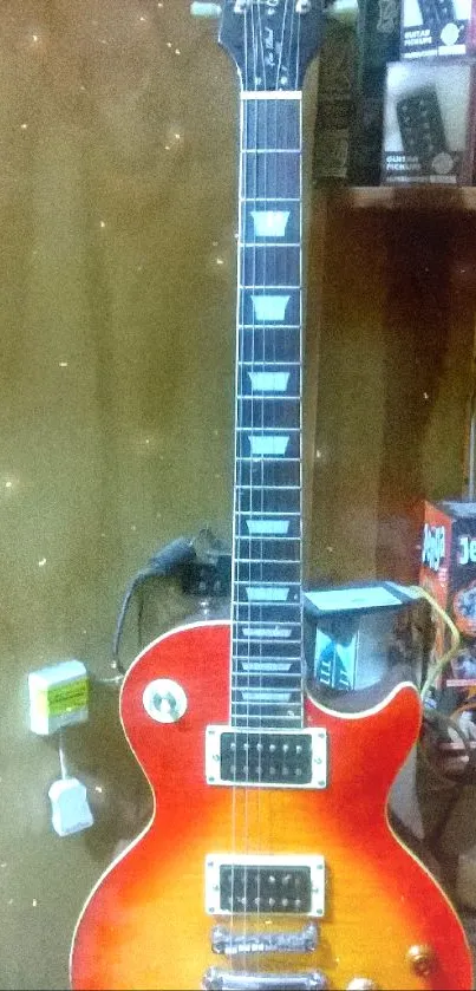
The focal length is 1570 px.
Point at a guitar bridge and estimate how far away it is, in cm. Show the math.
Pixel: (263, 941)
Edges: (212, 943), (317, 940)
Size in pixels = sqrt((317 - 212)^2 + (943 - 940)^2) = 105 px
True size: about 8.0 cm
Distance from the camera = focal length * true size / size in pixels = 1570 * 8.0 / 105 = 119.6 cm
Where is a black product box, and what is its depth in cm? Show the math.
Pixel: (334, 104)
Edges: (327, 184), (340, 23)
Size in pixels = sqrt((340 - 327)^2 + (184 - 23)^2) = 162 px
True size: about 13.3 cm
Distance from the camera = focal length * true size / size in pixels = 1570 * 13.3 / 162 = 128.9 cm
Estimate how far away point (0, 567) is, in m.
1.342
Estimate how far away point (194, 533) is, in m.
1.356
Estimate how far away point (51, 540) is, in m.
1.344
